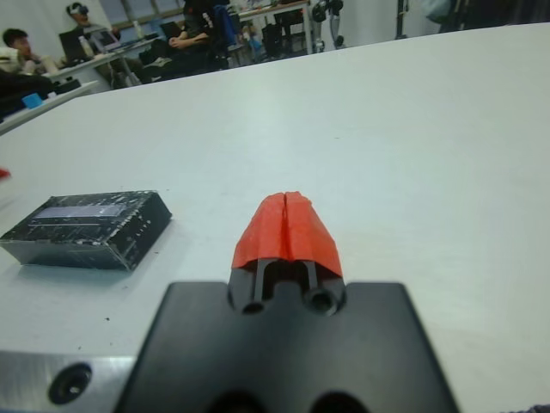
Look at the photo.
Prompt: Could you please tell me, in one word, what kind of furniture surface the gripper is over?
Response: Table

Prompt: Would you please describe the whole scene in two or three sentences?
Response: A dark gripper with red-covered fingertips reaches over a white table, with a scuffed black block lying to its left. In the background, people sit at desks, some with laptops, in what looks like a shared workspace or lab.

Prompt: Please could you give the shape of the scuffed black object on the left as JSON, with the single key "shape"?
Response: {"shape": "rectangular block"}

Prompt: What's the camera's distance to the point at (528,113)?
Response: Depth: 0.215 m.

